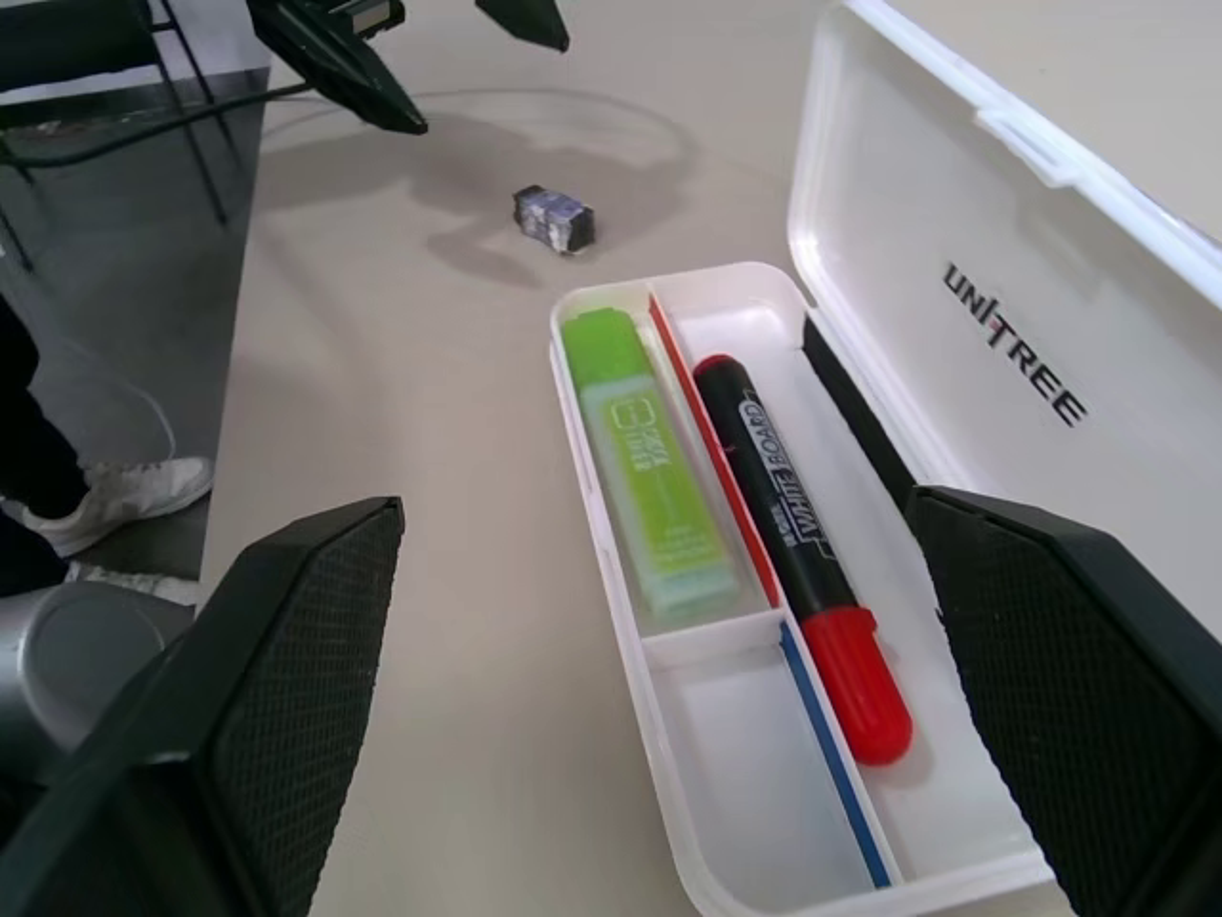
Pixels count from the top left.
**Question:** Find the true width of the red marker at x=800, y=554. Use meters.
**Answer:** 0.015

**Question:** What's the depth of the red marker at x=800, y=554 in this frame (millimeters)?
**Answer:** 186

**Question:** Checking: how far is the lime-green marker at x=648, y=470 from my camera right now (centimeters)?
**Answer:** 20.9

